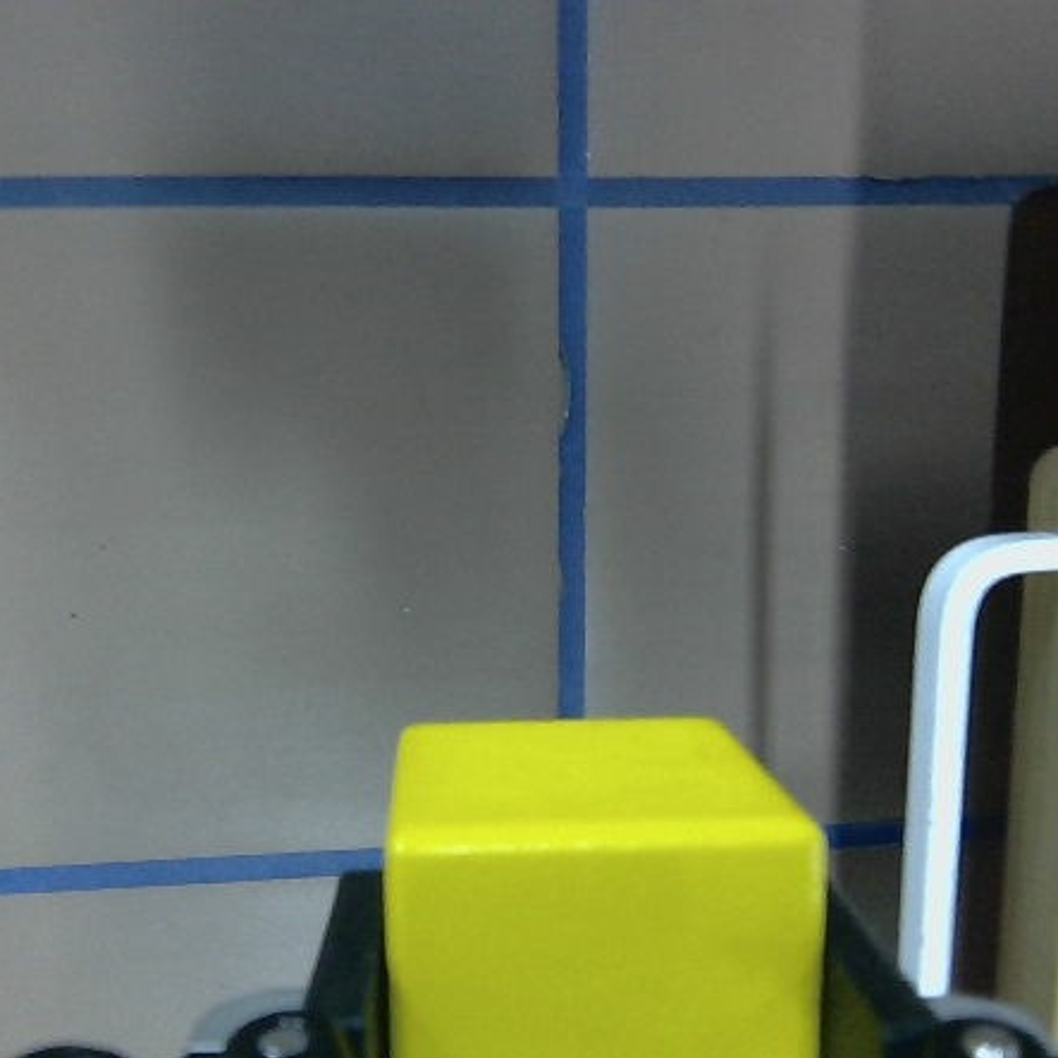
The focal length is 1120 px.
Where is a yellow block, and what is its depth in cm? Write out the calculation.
Pixel: (607, 882)
Opposite edges: (388, 932), (822, 932)
Apparent size = 822 - 388 = 434 px
True size ≈ 5.1 cm
Depth = focal length * true size / apparent size = 1120 * 5.1 / 434 = 13.2 cm
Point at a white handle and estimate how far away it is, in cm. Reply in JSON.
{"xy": [980, 562], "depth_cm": 26.6}
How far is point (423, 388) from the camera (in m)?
0.397
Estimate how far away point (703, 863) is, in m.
0.129
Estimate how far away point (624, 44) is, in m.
0.383
